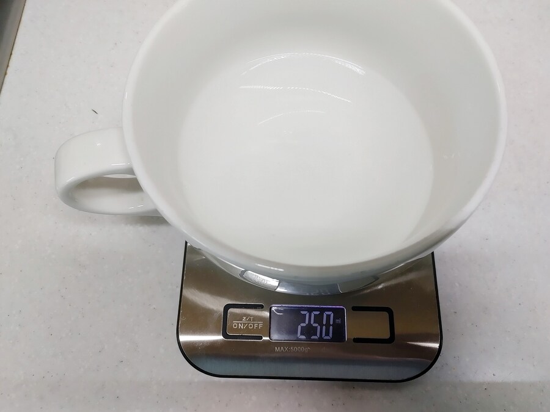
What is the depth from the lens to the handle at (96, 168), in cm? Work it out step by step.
Edges: (59, 197), (150, 197)
Real size parallel to the image plane ≈ 4.6 cm
Size in pixels = 150 - 59 = 91 px
Focal length ≈ 410 px
Depth = focal length · real size / size in pixels = 410 · 4.6 / 91 = 20.7 cm
